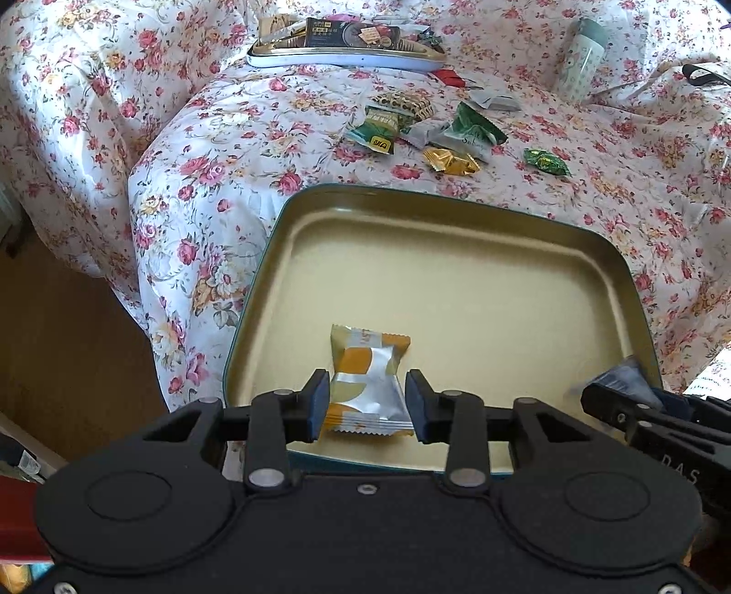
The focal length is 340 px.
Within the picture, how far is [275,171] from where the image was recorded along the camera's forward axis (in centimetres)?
28.2

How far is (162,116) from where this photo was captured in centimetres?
34.7

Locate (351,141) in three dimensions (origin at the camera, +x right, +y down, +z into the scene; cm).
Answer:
(-1.7, -15.6, 31.6)

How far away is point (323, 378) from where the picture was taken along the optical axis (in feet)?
0.41

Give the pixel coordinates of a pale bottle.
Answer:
(580, 60)

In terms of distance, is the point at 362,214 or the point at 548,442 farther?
the point at 362,214

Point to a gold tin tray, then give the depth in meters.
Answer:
(457, 273), 0.261 meters

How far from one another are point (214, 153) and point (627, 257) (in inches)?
17.00

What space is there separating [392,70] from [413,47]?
0.06 m

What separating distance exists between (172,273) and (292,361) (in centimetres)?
15.4

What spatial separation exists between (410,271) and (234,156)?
0.20 m

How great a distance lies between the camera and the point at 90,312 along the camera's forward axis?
0.84m

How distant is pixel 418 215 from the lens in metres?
0.28

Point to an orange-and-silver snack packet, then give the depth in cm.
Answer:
(365, 365), 19.5 cm

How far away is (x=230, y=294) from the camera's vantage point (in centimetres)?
23.3

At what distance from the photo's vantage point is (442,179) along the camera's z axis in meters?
0.29

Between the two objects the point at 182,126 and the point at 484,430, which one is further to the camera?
the point at 182,126

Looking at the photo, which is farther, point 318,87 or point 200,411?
point 318,87

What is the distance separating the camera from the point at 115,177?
28.9 cm

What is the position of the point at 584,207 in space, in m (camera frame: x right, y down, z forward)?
(0.233, -0.097, 0.305)
